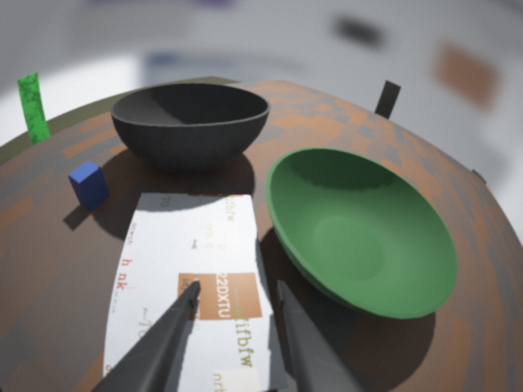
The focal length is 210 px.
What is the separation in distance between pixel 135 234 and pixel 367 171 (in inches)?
8.88

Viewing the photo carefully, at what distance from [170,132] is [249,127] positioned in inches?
2.63

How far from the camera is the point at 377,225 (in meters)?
0.19

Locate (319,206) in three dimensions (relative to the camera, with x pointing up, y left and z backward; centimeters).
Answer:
(-1.1, -5.8, -19.9)

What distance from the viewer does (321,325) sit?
0.12 meters

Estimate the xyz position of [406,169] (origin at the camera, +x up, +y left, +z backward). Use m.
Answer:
(0.055, -0.302, -0.351)

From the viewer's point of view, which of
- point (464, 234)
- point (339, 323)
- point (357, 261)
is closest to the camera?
point (339, 323)

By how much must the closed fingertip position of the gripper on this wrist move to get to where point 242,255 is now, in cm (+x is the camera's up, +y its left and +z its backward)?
(0.8, 0.0, -2.8)

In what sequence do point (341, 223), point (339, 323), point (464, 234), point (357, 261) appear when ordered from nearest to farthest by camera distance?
point (339, 323), point (357, 261), point (341, 223), point (464, 234)

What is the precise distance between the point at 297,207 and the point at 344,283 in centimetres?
7.7

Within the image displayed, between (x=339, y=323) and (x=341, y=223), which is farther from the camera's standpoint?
(x=341, y=223)

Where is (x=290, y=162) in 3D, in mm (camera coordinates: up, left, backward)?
(29, -25, -175)

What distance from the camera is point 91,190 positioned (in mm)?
140

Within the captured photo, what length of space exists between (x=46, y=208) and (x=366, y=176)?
0.35m

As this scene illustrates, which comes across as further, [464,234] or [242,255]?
[464,234]

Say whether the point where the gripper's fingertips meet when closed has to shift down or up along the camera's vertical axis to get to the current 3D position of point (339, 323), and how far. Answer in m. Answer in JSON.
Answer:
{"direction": "down", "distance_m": 0.043}

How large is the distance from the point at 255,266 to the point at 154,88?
0.26m

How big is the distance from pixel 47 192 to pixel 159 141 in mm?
173

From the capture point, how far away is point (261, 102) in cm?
23.2

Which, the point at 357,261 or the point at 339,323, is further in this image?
the point at 357,261

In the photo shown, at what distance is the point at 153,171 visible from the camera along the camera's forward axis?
0.680 feet

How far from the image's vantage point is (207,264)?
115 millimetres

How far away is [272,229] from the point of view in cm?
17.5

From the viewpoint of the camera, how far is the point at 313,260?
0.493ft

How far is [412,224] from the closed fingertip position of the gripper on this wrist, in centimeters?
18.1

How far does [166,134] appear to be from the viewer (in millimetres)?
137
